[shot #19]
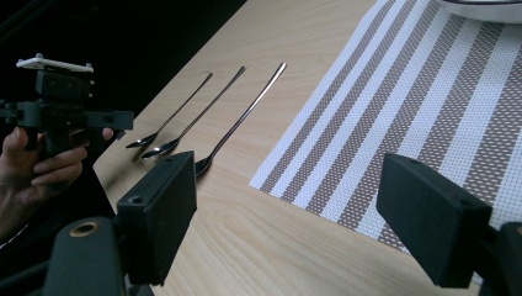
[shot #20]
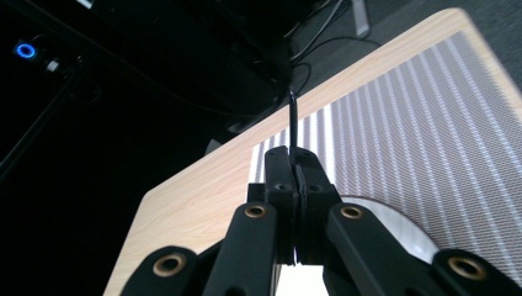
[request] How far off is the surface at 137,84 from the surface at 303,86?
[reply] 37.1 inches.
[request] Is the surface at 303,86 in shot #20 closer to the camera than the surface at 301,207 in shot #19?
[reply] No.
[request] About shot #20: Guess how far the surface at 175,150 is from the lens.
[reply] 60.3 inches.
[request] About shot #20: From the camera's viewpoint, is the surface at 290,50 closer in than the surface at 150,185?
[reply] No.
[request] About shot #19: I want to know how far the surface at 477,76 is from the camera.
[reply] 5.7 inches.
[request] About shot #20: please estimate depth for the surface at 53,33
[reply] 43.1 inches.
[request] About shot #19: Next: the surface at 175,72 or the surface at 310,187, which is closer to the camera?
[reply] The surface at 310,187.
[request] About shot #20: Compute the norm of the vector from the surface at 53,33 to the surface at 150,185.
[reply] 30.9 inches.
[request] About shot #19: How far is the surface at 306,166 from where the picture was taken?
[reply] 7.1 inches.
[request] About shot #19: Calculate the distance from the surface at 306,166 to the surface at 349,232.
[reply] 2.2 inches.
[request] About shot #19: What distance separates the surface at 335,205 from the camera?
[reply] 5.8 inches.
